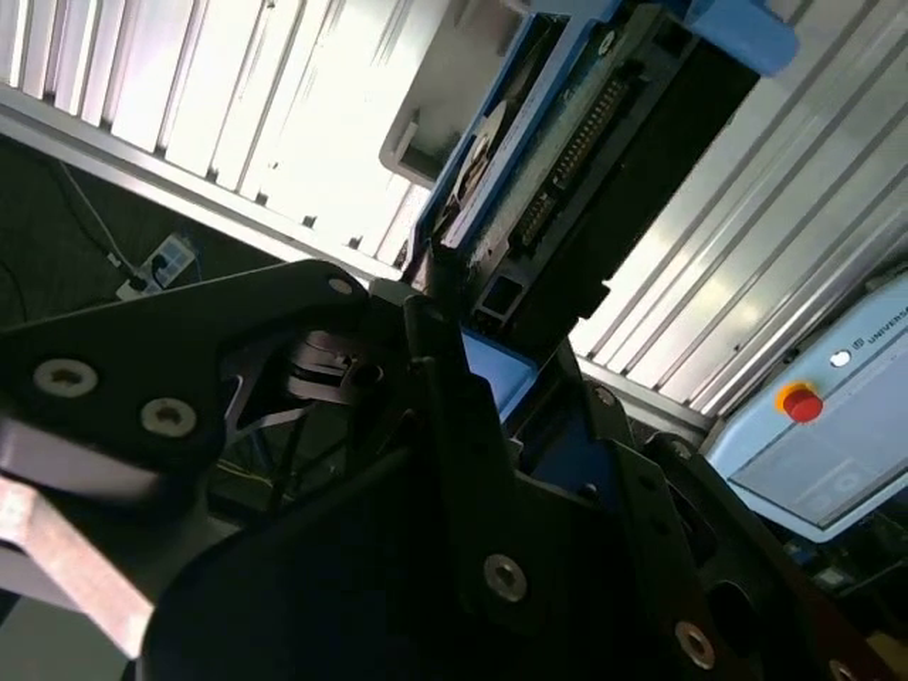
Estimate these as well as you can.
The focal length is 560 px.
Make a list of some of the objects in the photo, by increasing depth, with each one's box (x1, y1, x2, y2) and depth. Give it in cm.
- blue black electronic device: [404, 0, 797, 366], 11.3 cm
- white power adapter: [116, 233, 197, 301], 132.6 cm

